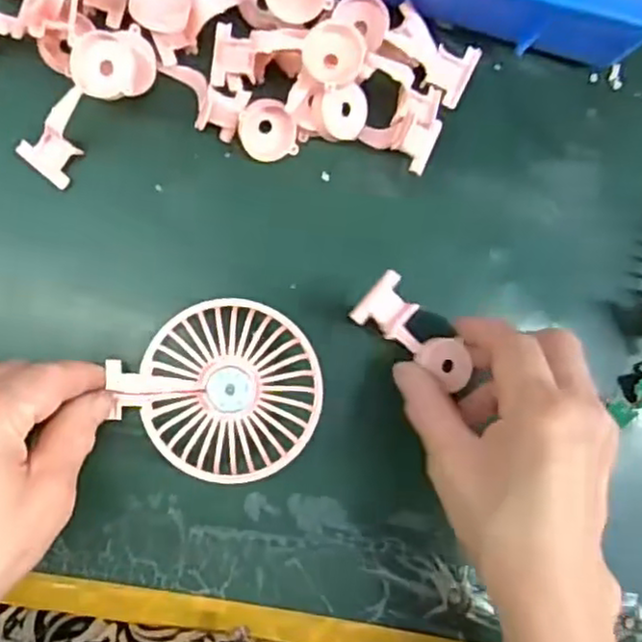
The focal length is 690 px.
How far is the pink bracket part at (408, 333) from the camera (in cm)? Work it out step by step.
Opposite edges: (368, 291), (472, 379)
Actual size ≈ 6.9 cm
Size in pixels = sqrt((472 - 368)^2 + (379 - 291)^2) = 136 px
Distance = focal length * actual size / size in pixels = 690 * 6.9 / 136 = 35.0 cm
